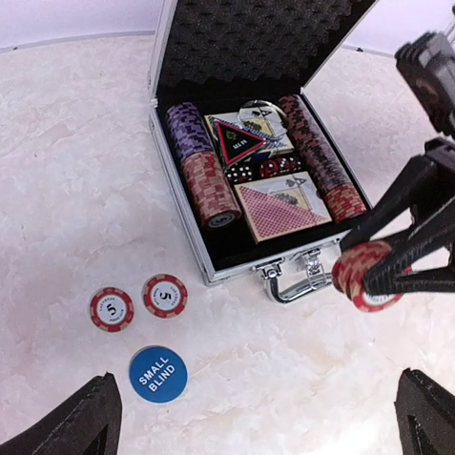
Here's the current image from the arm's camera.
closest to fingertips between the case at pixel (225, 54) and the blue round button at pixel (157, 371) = the blue round button
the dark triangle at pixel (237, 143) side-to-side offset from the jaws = 1.6 centimetres left
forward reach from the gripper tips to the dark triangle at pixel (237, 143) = 28.9 centimetres
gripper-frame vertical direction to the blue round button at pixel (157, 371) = down
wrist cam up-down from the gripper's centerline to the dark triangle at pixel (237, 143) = 1.5 centimetres up
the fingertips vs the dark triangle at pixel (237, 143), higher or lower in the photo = lower
